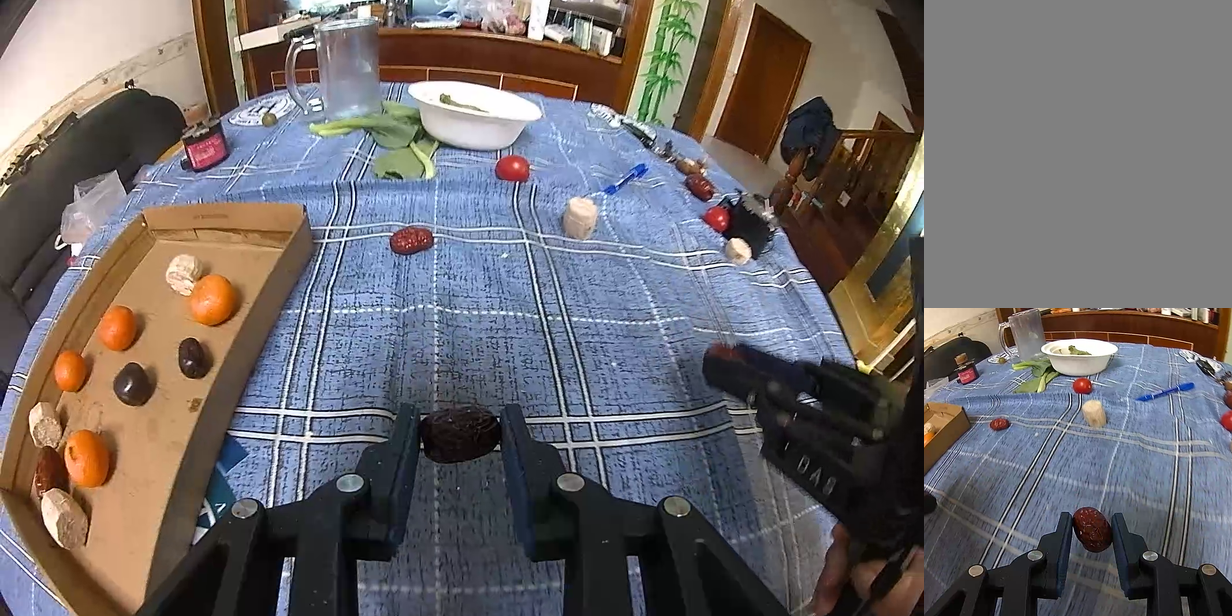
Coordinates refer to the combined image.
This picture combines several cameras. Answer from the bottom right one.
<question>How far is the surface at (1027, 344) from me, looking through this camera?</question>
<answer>The camera is 16.3 in from the surface at (1027, 344).</answer>
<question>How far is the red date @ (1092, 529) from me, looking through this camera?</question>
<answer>The camera is 4.3 in from the red date @ (1092, 529).</answer>
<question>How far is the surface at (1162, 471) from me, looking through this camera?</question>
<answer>The camera is 7.4 in from the surface at (1162, 471).</answer>
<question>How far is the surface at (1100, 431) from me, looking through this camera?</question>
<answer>The camera is 9.5 in from the surface at (1100, 431).</answer>
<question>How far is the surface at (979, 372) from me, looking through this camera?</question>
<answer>The camera is 20.0 in from the surface at (979, 372).</answer>
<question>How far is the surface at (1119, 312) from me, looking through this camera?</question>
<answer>The camera is 27.0 in from the surface at (1119, 312).</answer>
